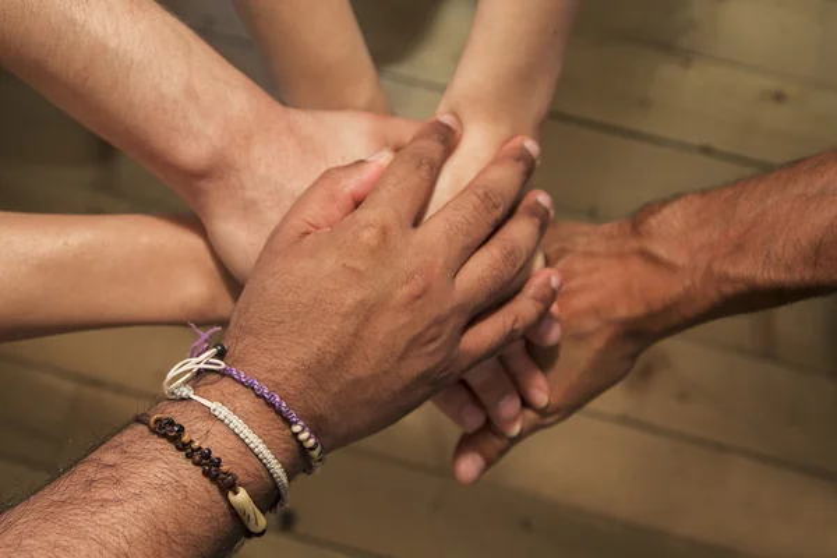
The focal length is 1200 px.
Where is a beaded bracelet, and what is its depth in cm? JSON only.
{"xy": [219, 366], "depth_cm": 47.9}
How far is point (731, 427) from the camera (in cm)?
71.3
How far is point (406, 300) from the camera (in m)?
0.505
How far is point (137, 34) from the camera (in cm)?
55.2
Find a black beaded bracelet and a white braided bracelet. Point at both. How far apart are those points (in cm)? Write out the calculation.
Black beaded bracelet: at (208, 469), depth ≈ 45.7 cm
White braided bracelet: at (243, 435), depth ≈ 46.4 cm
Offset across the image ≈ 1.7 cm
Depth offset = 46.4 − 45.7 = 0.7 cm
Distance = √(offset across the image² + depth offset²) = √(1.7² + 0.7²) = 1.8 cm
